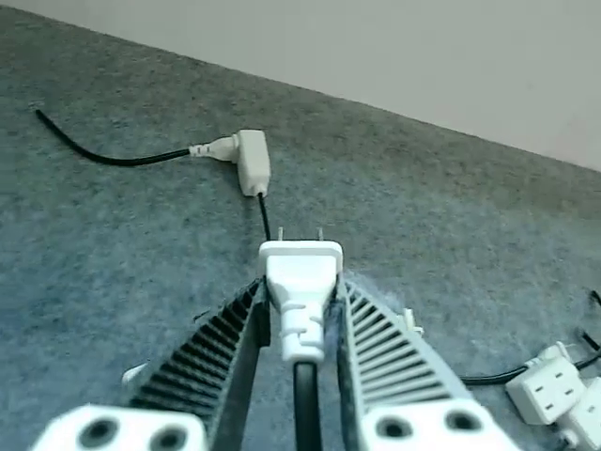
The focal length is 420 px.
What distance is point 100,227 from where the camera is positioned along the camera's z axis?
0.275 meters

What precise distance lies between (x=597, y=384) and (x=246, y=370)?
0.312m

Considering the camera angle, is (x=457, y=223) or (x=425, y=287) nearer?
(x=425, y=287)

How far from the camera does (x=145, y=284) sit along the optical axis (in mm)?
262

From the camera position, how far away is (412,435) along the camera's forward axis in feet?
0.229

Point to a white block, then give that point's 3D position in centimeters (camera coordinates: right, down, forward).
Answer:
(252, 159), at (-3.6, -5.1, 32.1)

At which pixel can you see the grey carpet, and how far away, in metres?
(113, 244), 0.271 metres

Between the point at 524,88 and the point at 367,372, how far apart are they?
0.430 metres

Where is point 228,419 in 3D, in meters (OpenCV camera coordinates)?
(-0.014, 0.039, 0.086)

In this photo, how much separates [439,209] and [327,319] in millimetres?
304

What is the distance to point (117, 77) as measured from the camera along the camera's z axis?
0.366 metres

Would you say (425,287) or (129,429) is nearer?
(129,429)

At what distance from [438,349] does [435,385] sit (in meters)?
0.238

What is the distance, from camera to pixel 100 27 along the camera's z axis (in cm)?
39.3

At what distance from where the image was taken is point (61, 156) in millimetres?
299

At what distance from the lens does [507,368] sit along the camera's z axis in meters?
0.312

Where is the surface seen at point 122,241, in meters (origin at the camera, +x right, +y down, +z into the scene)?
(-0.115, 0.009, 0.275)

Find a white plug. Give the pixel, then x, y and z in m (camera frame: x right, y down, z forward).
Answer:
(301, 272), at (0.001, 0.014, 0.125)

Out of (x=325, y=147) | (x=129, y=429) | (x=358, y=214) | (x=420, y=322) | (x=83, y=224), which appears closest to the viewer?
(x=129, y=429)

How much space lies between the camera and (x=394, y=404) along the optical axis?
0.078m
